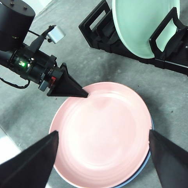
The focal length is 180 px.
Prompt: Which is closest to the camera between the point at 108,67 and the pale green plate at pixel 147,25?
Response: Closer: the pale green plate at pixel 147,25

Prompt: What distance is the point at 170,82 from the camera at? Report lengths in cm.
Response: 37.0 cm or so.

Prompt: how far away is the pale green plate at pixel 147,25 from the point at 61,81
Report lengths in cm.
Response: Around 22.7 cm.

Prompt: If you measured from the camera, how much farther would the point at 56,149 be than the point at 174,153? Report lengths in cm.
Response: I'd say 3.3 cm.

